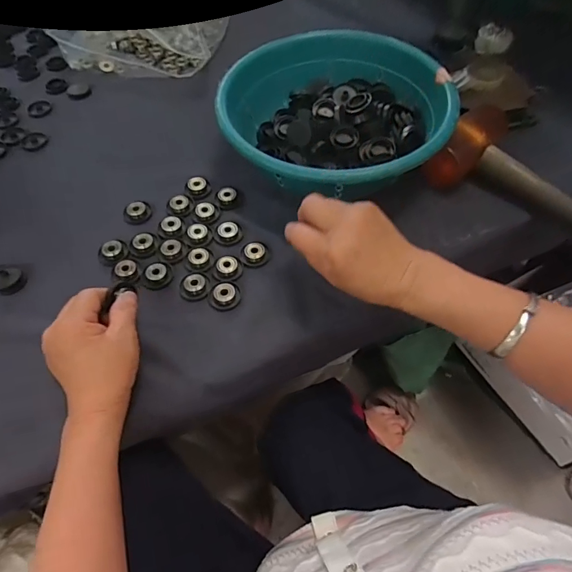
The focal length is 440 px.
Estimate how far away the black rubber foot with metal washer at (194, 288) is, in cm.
45.0
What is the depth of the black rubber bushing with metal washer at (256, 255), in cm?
47.1
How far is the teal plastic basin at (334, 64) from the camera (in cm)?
52.2
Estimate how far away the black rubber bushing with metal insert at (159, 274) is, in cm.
46.0
